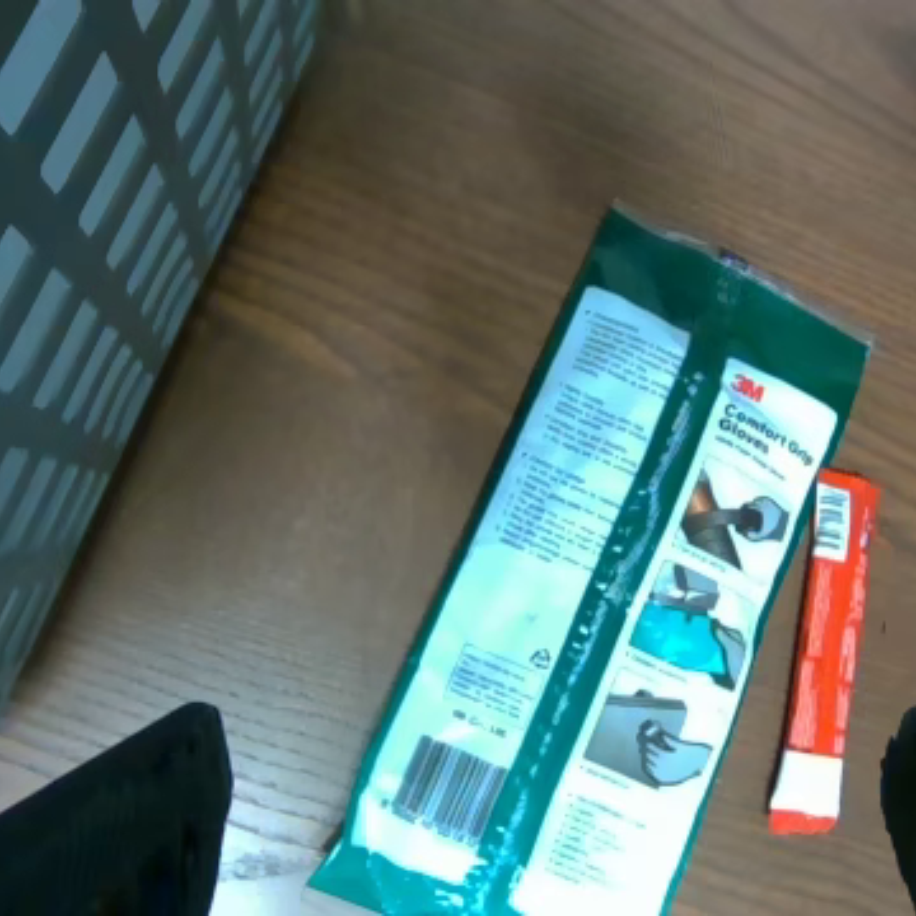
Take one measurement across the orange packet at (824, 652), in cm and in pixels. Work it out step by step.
Physical size ≈ 15.7 cm
Endpoints: (801, 834), (848, 473)
Apparent size = √((848 − 801)² + (834 − 473)²) = 364 px
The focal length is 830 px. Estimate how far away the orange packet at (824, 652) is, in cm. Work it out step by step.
Depth = focal length × physical size / apparent size = 830 × 15.7 / 364 = 35.8 cm
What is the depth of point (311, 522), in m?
0.329
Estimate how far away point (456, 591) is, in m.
0.328
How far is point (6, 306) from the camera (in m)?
0.148
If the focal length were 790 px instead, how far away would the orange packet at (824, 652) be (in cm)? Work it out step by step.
Depth = focal length × physical size / apparent size = 790 × 15.7 / 364 = 34.1 cm
